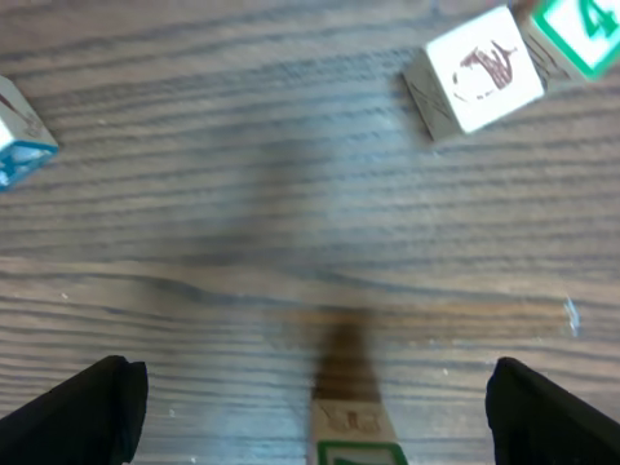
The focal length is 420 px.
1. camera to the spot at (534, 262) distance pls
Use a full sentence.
Seen from the camera, the spot at (534, 262) lies at a depth of 0.173 m.
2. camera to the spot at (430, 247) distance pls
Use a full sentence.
Seen from the camera, the spot at (430, 247) lies at a depth of 0.170 m.
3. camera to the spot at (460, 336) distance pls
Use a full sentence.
Seen from the camera, the spot at (460, 336) lies at a depth of 0.176 m.
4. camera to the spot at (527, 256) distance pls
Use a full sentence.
Seen from the camera, the spot at (527, 256) lies at a depth of 0.173 m.
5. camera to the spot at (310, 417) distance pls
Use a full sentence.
Seen from the camera, the spot at (310, 417) lies at a depth of 0.162 m.
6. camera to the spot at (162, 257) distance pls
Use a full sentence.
Seen from the camera, the spot at (162, 257) lies at a depth of 0.165 m.
